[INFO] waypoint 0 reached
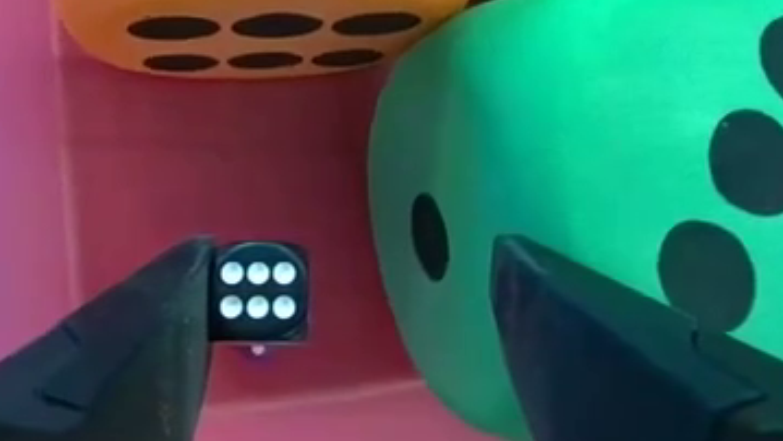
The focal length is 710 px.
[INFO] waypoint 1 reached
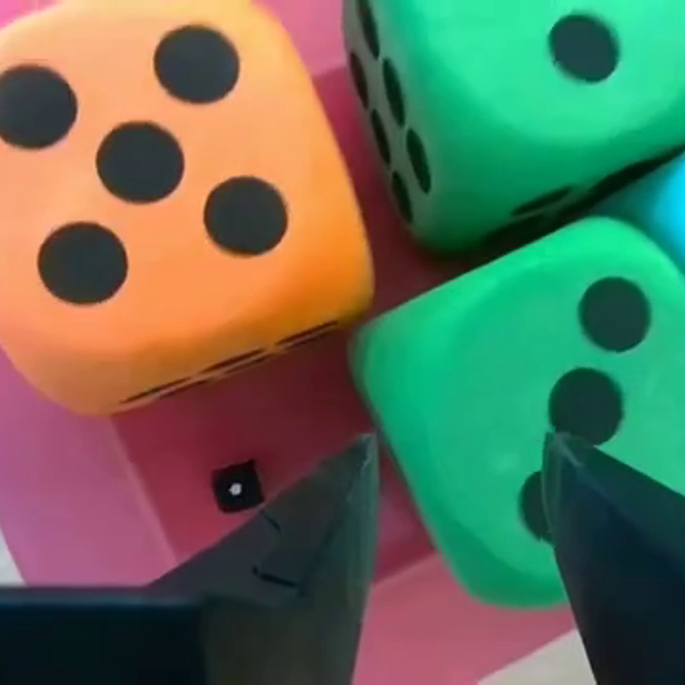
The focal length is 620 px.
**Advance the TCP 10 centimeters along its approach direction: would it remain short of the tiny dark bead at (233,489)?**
no

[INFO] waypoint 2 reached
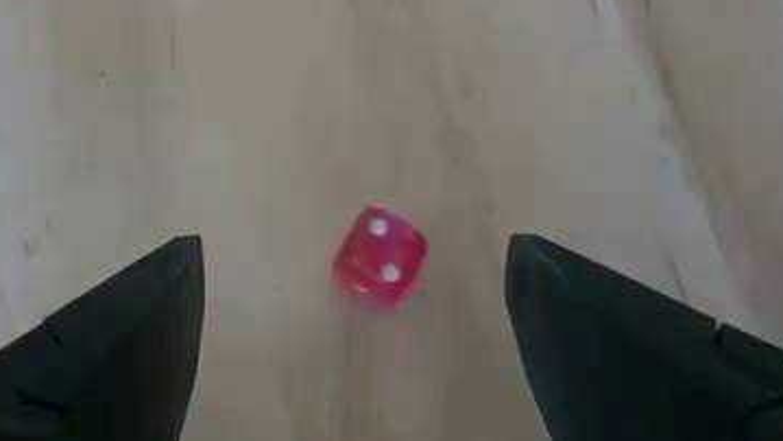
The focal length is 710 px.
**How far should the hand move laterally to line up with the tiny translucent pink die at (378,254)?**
0.5 centimeters right

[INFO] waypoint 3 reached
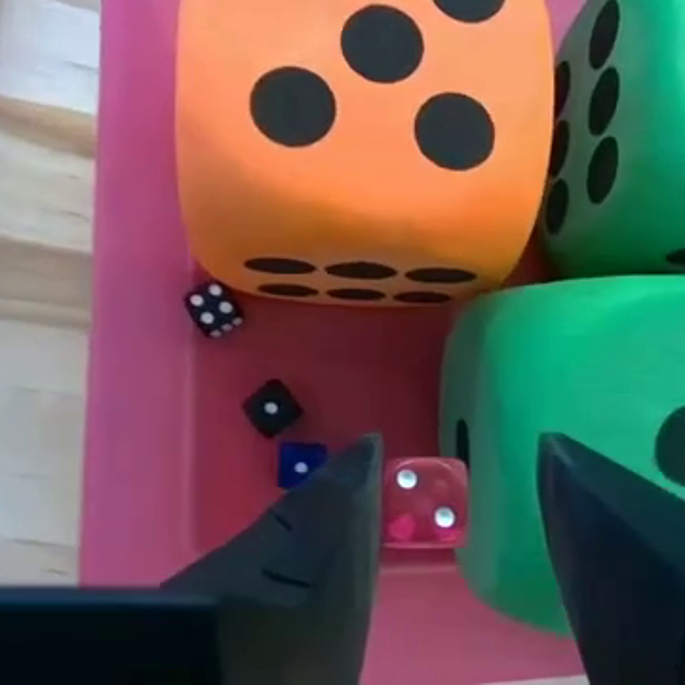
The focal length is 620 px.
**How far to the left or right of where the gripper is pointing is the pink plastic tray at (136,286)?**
9.5 centimeters left

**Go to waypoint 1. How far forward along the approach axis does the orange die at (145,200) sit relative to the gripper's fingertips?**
approx. 2.7 centimeters

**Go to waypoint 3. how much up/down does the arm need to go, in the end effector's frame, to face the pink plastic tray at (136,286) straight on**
0.8 centimeters up

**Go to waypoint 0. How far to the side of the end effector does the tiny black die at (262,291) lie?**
1.5 centimeters left

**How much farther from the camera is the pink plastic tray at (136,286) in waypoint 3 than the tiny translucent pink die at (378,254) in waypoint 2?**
6.0 centimeters

